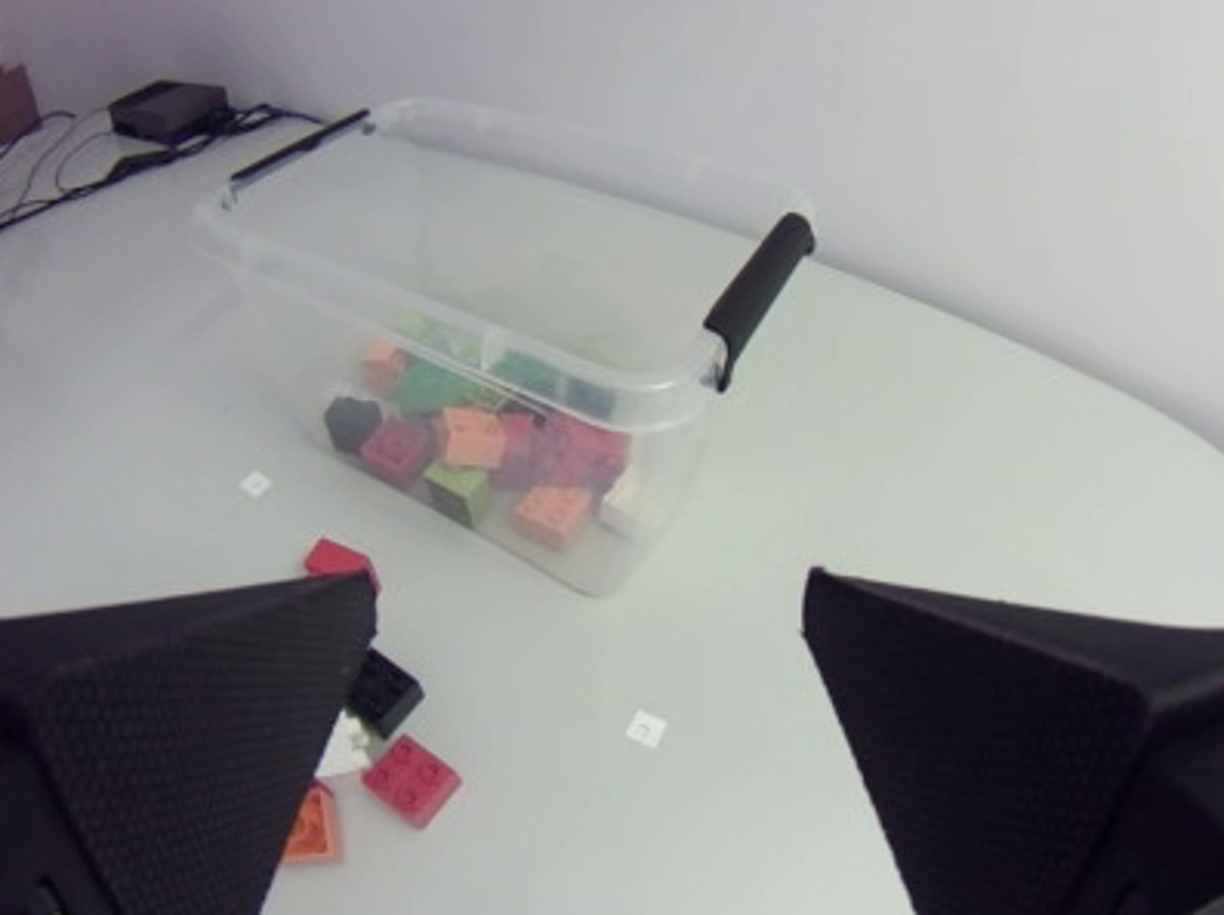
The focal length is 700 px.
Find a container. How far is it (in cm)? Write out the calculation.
Position in the image: (513, 272)
Edges: (373, 486), (557, 123)
Apparent span = sqrt((557 - 373)^2 + (486 - 123)^2) = 407 px
Real span: about 24.2 cm
Depth = focal length * real span / apparent span = 700 * 24.2 / 407 = 41.6 cm
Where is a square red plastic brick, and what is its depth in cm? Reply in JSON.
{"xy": [411, 777], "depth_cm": 26.9}
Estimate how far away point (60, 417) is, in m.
0.446
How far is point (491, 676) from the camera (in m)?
0.330
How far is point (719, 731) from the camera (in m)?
0.311
